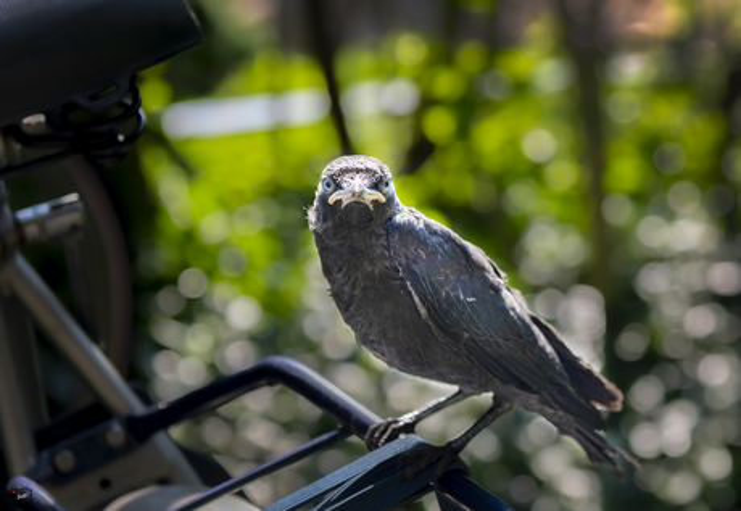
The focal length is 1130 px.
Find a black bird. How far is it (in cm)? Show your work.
Location: (447, 315)
Edges: (318, 195), (620, 476)
Size in pixels = sqrt((620 - 318)^2 + (476 - 195)^2) = 413 px
Real size ≈ 25.5 cm
Depth = focal length * real size / size in pixels = 1130 * 25.5 / 413 = 69.8 cm
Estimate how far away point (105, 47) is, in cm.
67.3
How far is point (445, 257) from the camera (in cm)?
69.2
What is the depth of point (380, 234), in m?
0.671
